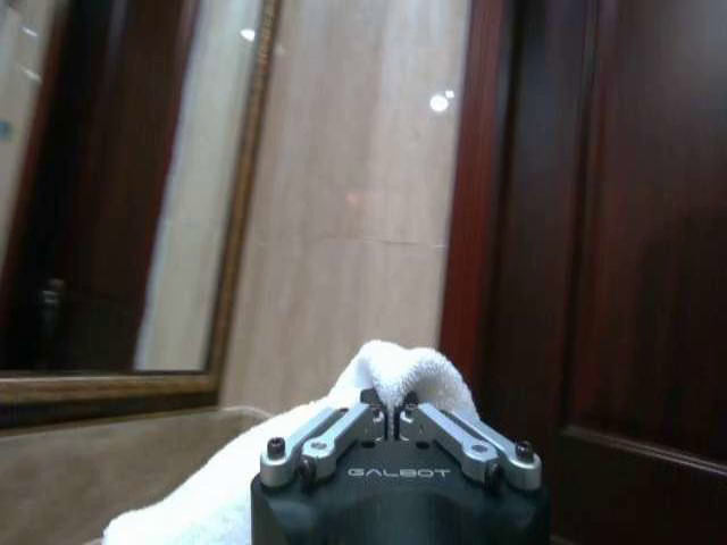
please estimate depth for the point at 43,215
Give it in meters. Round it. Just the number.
1.25
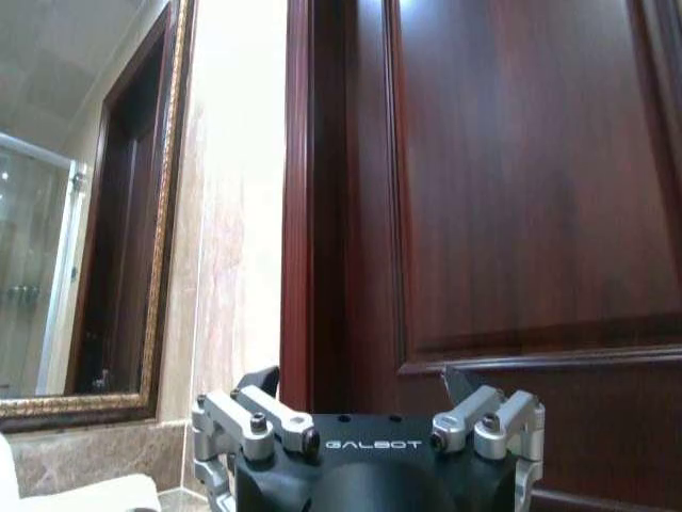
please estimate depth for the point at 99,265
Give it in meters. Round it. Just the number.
1.62
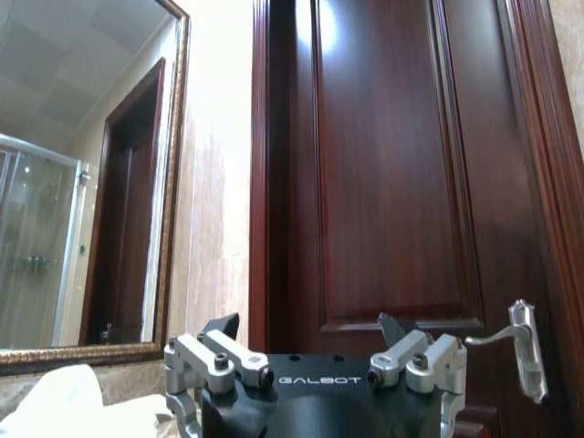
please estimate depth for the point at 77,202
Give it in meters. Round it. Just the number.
0.85
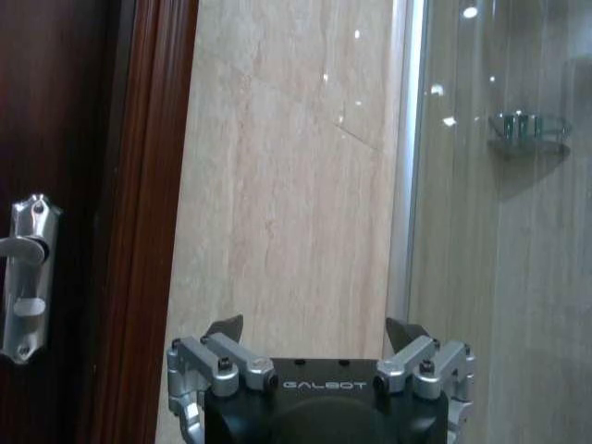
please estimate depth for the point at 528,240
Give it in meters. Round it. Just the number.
0.54
